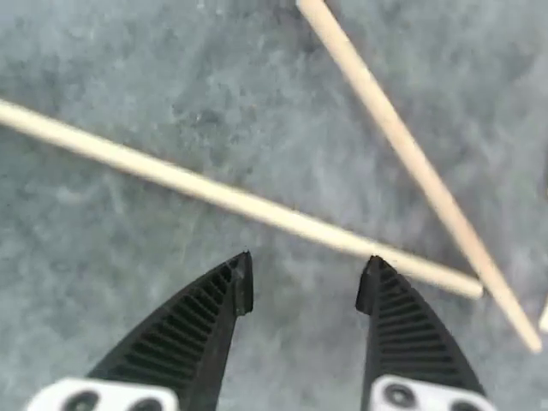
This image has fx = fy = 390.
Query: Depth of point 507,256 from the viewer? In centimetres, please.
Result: 13.8 centimetres
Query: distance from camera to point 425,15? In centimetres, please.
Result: 11.8 centimetres
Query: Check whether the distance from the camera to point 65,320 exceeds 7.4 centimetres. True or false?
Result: true
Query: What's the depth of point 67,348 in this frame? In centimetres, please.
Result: 13.5 centimetres
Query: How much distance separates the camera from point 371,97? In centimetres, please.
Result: 12.0 centimetres
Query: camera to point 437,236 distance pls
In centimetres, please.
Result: 13.4 centimetres
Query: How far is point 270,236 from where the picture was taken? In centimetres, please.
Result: 13.0 centimetres
